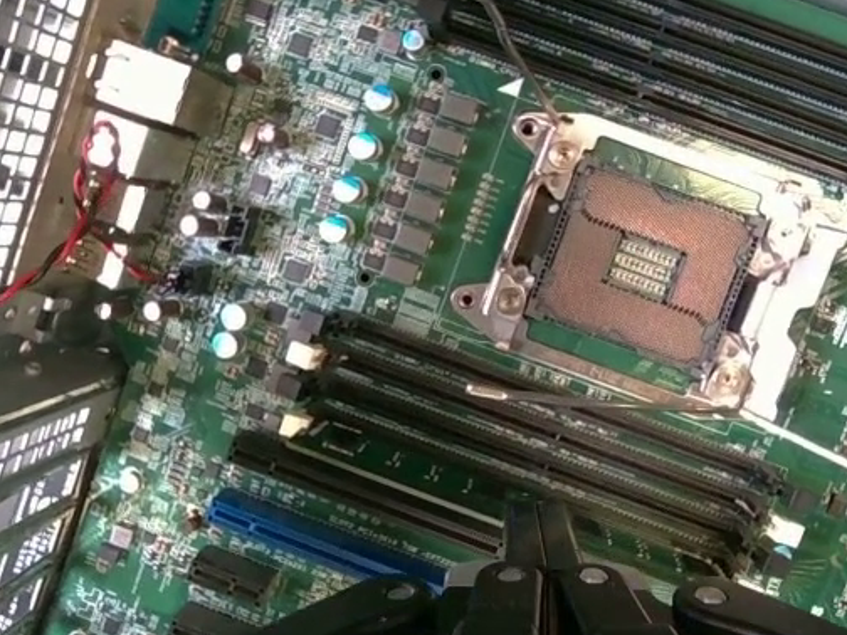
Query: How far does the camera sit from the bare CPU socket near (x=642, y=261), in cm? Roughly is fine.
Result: It's 20 centimetres away.
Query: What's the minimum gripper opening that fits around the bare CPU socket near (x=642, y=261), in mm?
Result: Probably around 87 millimetres.
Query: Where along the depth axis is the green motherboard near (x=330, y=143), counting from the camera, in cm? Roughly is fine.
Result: That's 21 centimetres.
